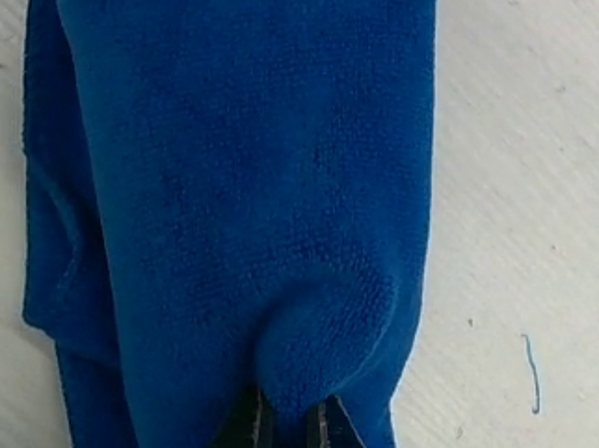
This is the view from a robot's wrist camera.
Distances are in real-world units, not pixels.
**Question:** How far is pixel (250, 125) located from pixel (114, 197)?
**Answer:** 3.0 cm

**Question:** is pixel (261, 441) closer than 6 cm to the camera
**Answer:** no

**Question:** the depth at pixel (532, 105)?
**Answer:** 23.1 cm

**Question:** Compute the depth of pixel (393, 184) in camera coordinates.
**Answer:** 15.1 cm

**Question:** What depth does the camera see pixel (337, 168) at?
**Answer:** 14.8 cm

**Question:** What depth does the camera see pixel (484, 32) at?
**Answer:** 23.1 cm

